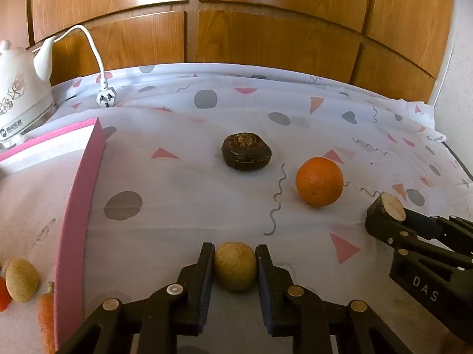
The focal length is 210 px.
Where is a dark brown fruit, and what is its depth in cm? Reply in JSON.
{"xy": [245, 151], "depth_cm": 17.4}
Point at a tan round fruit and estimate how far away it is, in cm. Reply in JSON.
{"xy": [236, 268], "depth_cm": 10.1}
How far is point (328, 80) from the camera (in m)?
0.387
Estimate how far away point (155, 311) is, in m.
0.063
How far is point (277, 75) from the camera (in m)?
0.372
